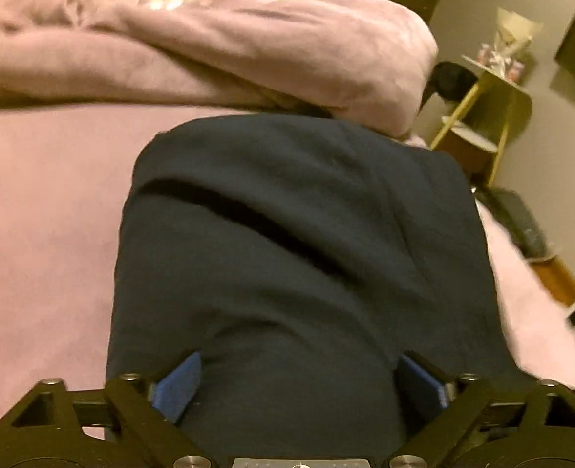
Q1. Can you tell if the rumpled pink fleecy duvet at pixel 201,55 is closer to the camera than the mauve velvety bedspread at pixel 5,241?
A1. no

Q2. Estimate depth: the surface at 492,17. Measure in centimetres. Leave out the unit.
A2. 191.7

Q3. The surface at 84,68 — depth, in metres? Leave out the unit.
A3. 0.500

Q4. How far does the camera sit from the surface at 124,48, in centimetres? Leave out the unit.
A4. 52.3

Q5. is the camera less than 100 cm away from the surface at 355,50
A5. yes

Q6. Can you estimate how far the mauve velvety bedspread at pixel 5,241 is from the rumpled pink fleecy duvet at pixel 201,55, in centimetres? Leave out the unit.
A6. 44.3

